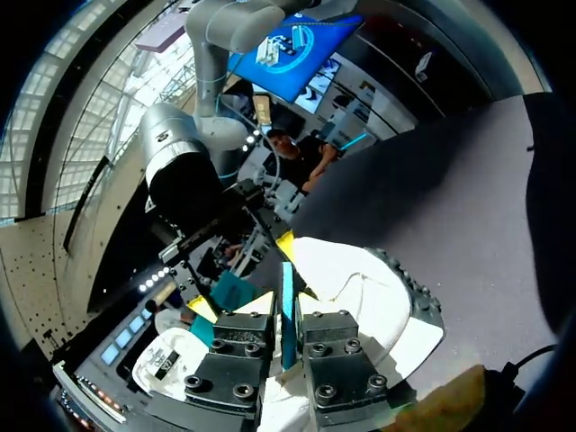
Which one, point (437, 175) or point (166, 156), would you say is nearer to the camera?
point (166, 156)

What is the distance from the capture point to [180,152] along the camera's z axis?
13.3cm

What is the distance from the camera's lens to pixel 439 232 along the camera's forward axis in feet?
0.47

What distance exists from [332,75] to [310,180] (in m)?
2.46

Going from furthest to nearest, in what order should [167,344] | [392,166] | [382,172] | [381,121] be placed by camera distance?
[381,121], [382,172], [392,166], [167,344]

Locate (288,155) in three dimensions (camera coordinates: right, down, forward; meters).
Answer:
(0.019, -0.549, 1.536)

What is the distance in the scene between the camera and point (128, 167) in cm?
370.8

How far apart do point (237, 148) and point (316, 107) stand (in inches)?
169.73

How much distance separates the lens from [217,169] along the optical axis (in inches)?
13.52

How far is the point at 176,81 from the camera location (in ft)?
11.11

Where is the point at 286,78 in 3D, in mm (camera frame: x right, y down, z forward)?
(3, -1005, 1078)

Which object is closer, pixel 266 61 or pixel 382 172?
pixel 382 172

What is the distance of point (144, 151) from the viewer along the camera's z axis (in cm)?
20.3

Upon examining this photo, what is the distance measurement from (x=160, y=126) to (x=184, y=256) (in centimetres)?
19.0

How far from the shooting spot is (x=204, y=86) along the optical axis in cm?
42.3

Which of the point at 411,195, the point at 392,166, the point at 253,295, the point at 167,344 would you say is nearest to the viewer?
the point at 167,344

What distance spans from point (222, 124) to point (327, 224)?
1.074 ft

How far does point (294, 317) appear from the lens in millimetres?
96

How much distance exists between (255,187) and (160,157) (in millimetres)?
103

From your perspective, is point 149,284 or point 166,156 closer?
point 166,156

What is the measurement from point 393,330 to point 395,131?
191.6cm

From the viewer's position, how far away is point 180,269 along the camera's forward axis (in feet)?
0.55

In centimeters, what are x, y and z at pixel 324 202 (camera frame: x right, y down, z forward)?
(12.6, -6.1, 61.7)
